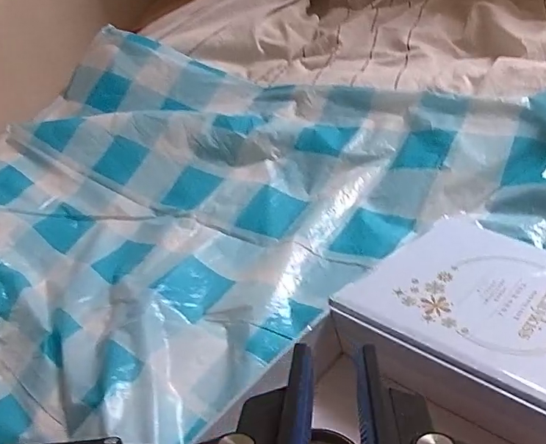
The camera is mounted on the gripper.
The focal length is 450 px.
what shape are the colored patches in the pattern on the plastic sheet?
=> they're roughly square, though the creases make some look slanted.
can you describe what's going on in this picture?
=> a dark two-fingered gripper is reaching in from the bottom edge, over a pale open box. a white box or lid with gold flower designs sits on the right, and a shiny checked plastic sheet in blue and white covers most of the surface. behind it there's some wrinkled beige fabric with thin dark lines.
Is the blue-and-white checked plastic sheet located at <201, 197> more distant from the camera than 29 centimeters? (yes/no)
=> yes
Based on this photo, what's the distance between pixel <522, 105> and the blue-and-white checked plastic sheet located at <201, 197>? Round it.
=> Approximately 34 centimeters.
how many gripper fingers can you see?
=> two
